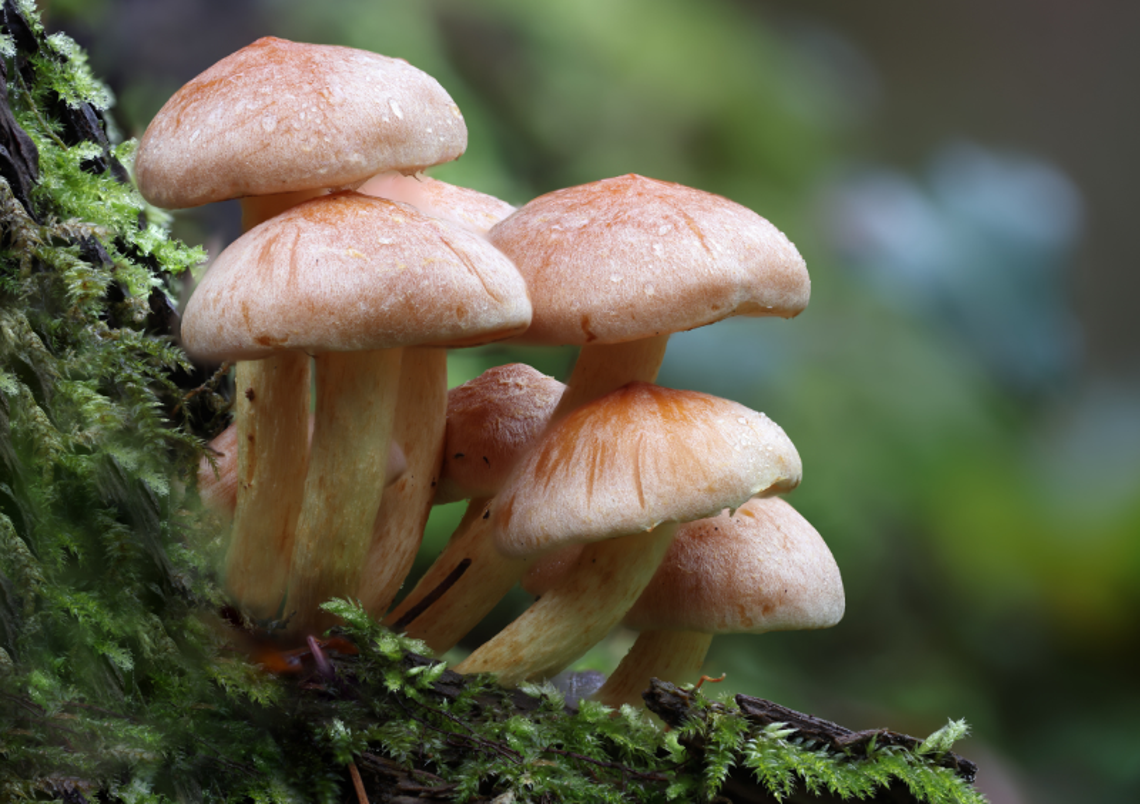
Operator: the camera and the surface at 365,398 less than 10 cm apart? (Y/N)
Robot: N
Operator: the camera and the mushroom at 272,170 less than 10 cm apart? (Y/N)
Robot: N
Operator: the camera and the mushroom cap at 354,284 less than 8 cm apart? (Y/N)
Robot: N
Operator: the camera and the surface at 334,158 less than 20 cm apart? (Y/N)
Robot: Y
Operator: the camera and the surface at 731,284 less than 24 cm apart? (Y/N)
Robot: Y
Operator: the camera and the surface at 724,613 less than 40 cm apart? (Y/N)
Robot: Y
